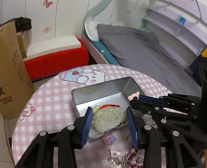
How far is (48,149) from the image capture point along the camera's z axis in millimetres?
55

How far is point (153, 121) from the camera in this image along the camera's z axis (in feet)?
0.740

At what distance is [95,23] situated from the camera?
109.0cm

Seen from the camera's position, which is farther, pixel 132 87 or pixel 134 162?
pixel 132 87

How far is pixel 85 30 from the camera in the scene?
1.078 metres

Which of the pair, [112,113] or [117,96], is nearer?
[112,113]

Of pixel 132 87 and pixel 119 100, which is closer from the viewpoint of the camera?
pixel 132 87

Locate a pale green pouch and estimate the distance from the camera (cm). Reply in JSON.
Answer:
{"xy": [109, 120], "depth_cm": 11.0}

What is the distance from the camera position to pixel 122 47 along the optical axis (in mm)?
898

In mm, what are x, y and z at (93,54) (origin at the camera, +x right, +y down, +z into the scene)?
(-121, -332, 1081)

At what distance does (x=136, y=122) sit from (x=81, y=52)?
108.3 cm

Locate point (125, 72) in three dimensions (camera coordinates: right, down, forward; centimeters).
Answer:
(7.7, -3.9, 33.5)

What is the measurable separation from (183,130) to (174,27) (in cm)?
167.6

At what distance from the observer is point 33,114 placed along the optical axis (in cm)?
17.6

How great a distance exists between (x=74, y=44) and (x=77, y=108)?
0.961m

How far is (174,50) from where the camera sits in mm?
1206

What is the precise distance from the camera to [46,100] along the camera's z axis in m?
0.208

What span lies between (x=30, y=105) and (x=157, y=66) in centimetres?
94.7
